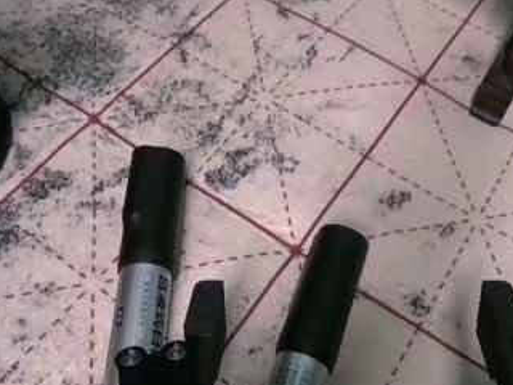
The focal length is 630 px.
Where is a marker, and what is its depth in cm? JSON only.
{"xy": [151, 241], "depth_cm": 20.4}
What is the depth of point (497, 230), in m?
0.234
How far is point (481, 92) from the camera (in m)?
0.262
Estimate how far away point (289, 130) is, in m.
0.256
